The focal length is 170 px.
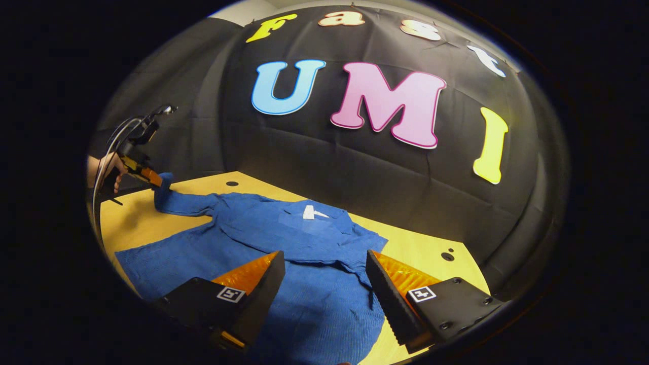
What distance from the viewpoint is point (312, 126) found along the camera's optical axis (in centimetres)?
52.7

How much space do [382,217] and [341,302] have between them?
399 millimetres

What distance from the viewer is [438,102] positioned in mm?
353

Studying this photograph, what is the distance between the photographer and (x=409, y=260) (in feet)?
1.080

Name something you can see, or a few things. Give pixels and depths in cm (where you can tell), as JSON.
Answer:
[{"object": "blue collared garment", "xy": [283, 238], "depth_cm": 33.2}, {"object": "yellow wooden table", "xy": [137, 222]}]

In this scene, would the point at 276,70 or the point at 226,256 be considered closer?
the point at 226,256

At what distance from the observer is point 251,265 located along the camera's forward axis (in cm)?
10.4

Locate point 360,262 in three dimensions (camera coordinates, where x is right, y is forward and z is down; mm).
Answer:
(66, 275, 165)

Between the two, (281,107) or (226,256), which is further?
(281,107)

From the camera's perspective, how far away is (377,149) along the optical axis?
1.554ft

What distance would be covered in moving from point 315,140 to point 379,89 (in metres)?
0.297

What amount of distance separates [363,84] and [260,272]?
581 mm

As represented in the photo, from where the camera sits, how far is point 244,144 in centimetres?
65.6

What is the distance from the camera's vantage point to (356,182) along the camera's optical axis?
534mm

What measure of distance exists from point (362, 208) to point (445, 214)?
308 millimetres

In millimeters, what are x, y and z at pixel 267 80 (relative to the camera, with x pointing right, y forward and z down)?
(-245, 513, -506)

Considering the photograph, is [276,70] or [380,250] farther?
[276,70]

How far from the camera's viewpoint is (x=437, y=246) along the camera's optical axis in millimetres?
412
